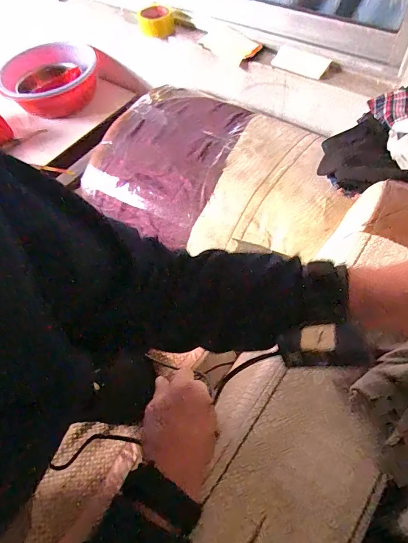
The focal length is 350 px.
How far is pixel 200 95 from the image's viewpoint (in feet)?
3.295

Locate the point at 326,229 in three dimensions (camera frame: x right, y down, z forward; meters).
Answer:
(0.261, -0.093, 0.741)

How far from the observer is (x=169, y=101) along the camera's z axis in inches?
38.64

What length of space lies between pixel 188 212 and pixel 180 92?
1.327ft

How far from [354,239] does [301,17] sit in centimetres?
72.3

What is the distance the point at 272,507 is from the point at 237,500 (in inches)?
1.32

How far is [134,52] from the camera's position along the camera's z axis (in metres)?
1.147

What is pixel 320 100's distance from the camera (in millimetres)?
895

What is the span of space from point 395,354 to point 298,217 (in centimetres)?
45.3

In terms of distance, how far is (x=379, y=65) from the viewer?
80.2 centimetres

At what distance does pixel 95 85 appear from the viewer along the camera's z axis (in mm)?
1176

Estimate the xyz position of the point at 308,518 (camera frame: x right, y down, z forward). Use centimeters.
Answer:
(9.7, 22.5, 33.1)

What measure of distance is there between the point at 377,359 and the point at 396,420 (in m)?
0.059

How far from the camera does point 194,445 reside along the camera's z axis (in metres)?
0.370

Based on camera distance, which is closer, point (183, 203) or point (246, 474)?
point (246, 474)

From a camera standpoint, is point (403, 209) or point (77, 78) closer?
point (403, 209)

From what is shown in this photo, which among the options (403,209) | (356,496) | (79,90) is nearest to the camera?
(356,496)

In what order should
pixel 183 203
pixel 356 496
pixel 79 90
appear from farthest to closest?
pixel 79 90
pixel 183 203
pixel 356 496

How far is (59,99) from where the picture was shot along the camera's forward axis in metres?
1.169

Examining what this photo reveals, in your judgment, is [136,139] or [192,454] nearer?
[192,454]

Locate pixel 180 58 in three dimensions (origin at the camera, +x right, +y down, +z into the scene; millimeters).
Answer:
(-70, -671, 1088)

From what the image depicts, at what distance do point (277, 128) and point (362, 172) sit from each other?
0.302 m

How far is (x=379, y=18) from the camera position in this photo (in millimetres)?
808
